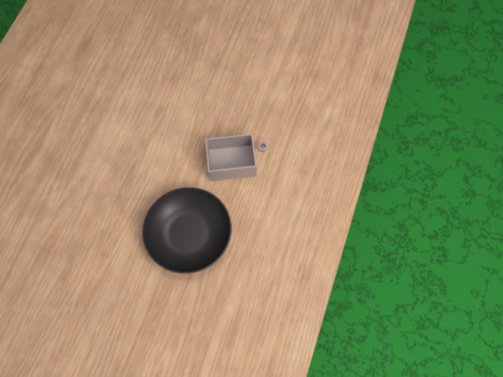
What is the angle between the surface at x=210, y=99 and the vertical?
roughly 90°
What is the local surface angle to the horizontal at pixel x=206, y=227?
roughly 0°
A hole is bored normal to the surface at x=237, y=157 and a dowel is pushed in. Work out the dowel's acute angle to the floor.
roughly 90°
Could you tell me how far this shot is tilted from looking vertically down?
roughly 20°
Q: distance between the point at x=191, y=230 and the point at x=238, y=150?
roughly 20.0 cm
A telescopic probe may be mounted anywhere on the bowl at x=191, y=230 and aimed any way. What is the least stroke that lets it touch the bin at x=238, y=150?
roughly 3.2 cm
